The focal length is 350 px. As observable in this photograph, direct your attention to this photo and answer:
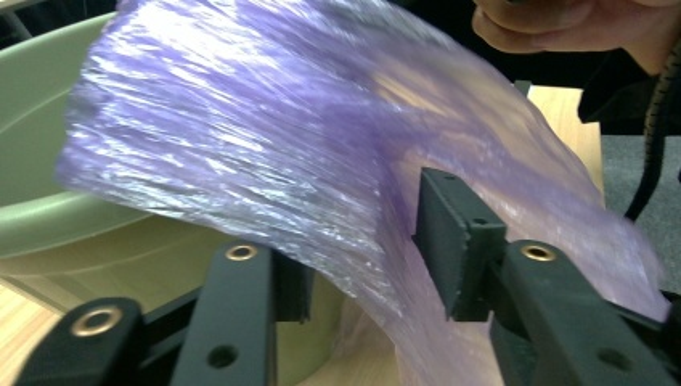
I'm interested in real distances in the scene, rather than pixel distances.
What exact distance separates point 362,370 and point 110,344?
214 millimetres

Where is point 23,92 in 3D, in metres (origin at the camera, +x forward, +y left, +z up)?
(0.200, 0.182, 0.058)

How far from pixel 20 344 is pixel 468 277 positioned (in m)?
0.371

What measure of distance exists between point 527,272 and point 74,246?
0.369ft

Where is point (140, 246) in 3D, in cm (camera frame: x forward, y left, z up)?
(10.5, 6.0, -1.7)

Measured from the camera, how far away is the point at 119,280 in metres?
0.109

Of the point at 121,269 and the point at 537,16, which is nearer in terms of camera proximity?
the point at 121,269

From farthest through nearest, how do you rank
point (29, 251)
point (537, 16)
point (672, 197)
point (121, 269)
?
point (672, 197), point (537, 16), point (121, 269), point (29, 251)

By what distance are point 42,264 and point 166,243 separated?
0.032 m

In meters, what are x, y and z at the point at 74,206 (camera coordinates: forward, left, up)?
(0.077, 0.059, -0.003)

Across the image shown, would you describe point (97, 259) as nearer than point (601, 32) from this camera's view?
Yes

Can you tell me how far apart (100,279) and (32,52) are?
0.588ft

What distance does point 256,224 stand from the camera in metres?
0.078

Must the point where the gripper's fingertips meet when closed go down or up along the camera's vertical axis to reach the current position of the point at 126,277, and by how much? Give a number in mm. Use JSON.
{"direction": "down", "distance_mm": 20}

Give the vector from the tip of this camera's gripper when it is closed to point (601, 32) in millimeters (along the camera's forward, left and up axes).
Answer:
(50, -113, 82)

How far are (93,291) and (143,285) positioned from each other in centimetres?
1.5

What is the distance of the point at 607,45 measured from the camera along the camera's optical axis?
17.0cm

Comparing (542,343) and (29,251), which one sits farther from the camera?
(29,251)

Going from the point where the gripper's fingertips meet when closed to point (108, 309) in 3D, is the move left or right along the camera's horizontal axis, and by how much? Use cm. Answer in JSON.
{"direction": "left", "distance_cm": 4.9}

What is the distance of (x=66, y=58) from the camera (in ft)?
0.711

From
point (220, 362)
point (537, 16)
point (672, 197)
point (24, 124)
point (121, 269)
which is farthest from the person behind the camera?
point (672, 197)

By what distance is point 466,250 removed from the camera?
72 mm

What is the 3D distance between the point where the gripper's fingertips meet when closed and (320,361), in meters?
0.162

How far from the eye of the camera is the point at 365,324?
0.844 feet

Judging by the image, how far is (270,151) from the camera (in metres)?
0.085

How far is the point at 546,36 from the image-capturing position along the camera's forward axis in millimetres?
160

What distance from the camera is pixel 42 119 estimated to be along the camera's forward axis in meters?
0.207
